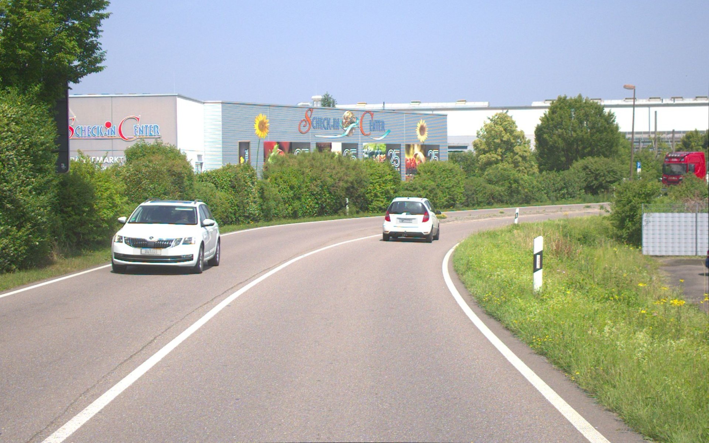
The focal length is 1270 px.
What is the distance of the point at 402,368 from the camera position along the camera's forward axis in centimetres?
1184

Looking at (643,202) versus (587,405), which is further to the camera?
(643,202)

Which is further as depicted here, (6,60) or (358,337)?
(6,60)

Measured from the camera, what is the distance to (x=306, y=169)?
63129mm

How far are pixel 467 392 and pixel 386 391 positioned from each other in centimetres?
67

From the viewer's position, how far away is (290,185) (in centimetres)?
6172

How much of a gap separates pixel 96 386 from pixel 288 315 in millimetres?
6757

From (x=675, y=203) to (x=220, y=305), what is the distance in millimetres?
56979

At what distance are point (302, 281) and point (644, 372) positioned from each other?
1434cm

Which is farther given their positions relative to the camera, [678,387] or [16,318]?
[16,318]

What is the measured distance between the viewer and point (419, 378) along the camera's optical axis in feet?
36.4

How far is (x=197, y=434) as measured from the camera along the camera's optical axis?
834 centimetres

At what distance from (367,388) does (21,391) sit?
2.81m

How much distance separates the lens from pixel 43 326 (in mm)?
15177

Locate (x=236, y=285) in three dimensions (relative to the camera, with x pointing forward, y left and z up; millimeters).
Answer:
(22172, 2031, -1189)

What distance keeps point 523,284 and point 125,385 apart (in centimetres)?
1023

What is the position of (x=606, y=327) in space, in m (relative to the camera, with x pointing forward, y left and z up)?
(13.35, -2.69, -1.16)

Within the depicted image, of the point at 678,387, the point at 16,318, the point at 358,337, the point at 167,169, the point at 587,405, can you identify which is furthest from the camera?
the point at 167,169

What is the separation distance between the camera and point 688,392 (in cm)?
884

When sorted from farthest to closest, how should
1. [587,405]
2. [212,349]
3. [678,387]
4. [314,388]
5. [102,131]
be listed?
[102,131] > [212,349] > [314,388] > [587,405] > [678,387]

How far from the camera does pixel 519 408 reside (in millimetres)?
9402

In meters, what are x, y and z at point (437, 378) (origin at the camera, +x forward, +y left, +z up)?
(11.12, -0.74, -1.41)

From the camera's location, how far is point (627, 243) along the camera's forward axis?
6005 centimetres
